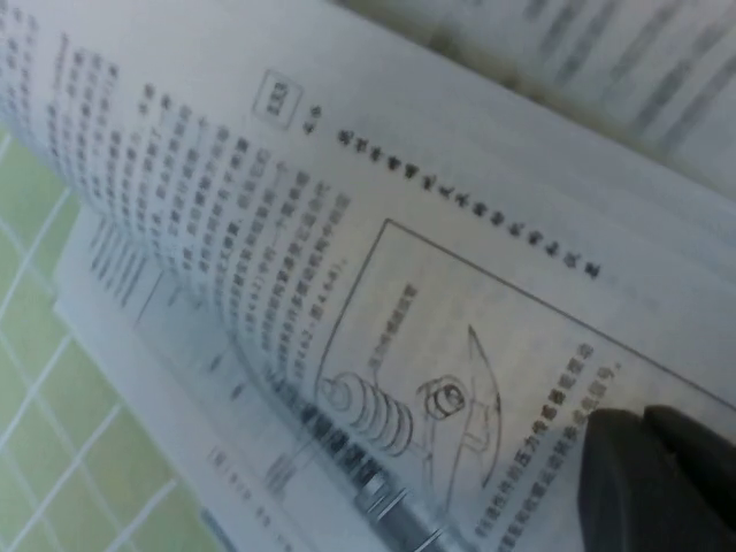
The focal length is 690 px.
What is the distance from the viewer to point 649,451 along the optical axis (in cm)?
9.2

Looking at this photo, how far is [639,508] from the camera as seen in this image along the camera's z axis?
0.260 feet

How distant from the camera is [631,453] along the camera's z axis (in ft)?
0.306

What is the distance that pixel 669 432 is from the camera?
0.101 metres

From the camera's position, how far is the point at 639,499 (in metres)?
0.081

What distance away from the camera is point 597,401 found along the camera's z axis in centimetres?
12.2

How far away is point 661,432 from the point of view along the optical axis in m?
0.103

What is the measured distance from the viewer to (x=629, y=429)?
99 millimetres
